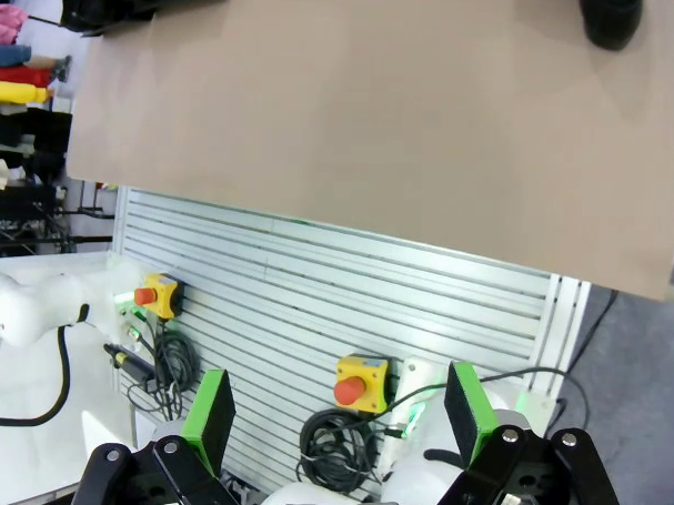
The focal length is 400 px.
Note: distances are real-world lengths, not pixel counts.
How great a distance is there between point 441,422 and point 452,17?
19.72 inches

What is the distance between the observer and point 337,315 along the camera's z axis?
2.192ft

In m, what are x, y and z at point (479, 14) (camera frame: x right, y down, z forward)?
(0.169, -0.283, 0.402)

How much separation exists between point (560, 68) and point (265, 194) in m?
0.413

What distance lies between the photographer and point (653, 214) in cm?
33.2

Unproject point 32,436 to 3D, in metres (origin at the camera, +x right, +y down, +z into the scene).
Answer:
(-1.176, 0.705, 1.117)

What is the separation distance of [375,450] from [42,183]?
3.337 metres

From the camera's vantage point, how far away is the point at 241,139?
0.571 metres

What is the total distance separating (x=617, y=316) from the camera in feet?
3.432

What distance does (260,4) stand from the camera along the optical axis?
54.6 centimetres

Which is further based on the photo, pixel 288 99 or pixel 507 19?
pixel 288 99

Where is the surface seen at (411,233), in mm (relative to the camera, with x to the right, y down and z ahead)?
(86, -22, 461)

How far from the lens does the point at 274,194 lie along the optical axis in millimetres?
547

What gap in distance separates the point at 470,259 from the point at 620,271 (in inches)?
9.23

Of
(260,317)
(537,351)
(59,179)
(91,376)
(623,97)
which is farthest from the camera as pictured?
(59,179)

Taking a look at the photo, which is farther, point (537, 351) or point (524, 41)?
point (537, 351)

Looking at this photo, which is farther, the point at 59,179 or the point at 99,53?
the point at 59,179

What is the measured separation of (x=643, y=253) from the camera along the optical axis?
0.340m

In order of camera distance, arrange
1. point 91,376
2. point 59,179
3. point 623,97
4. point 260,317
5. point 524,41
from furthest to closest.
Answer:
point 59,179 → point 91,376 → point 260,317 → point 524,41 → point 623,97

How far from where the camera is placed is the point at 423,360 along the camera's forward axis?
59.9cm

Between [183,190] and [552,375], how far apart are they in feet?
2.113

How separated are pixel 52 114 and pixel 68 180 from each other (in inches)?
40.61

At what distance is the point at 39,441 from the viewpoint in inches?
44.77
